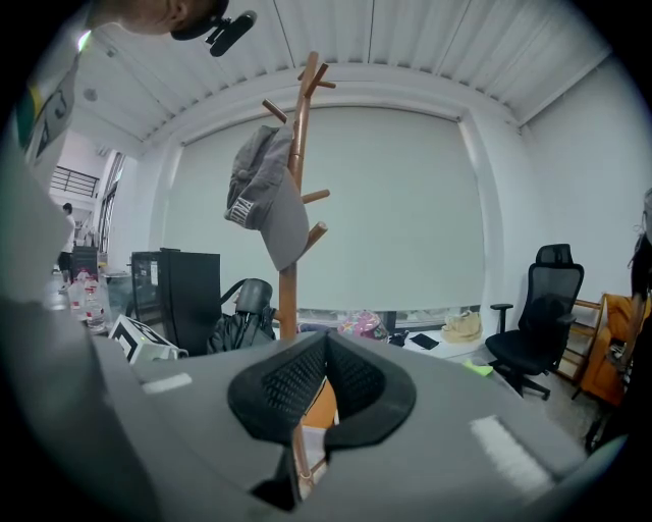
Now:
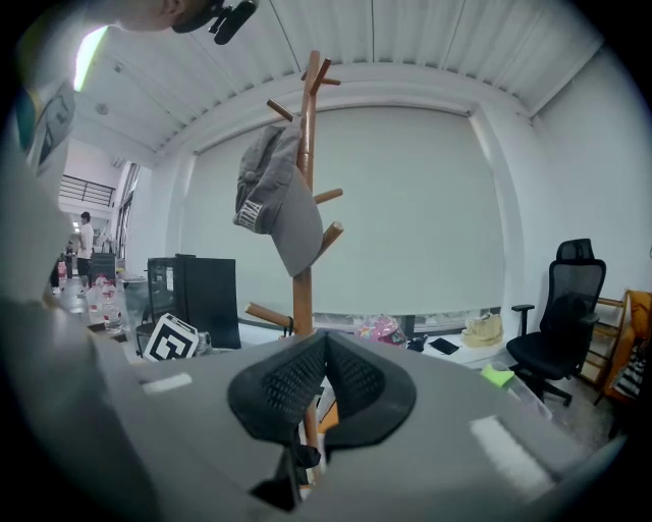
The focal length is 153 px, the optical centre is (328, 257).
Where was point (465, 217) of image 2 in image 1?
[447, 220]
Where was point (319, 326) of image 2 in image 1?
[303, 322]
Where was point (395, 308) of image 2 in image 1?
[378, 304]
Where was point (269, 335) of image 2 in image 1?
hidden
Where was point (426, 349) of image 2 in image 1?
[407, 344]
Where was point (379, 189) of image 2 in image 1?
[366, 189]
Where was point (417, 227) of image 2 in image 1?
[400, 228]
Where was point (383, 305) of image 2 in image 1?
[366, 301]
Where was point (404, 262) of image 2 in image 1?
[387, 261]
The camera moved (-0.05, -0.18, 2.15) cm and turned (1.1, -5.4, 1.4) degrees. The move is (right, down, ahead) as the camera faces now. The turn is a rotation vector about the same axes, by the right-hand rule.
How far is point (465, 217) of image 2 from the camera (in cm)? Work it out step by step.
Same point in image 1: (447, 220)
Lens distortion: too large to triangulate
Depth ≈ 96.0 cm
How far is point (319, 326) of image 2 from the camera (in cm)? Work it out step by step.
Same point in image 1: (303, 322)
Lens distortion: small
Corrected for the turn = (303, 322) rotated by (-1.1, 5.4, -1.4) degrees = (319, 325)
Shift in y = 325 - 326 = -1 px, too small to triangulate
Depth ≈ 122.7 cm
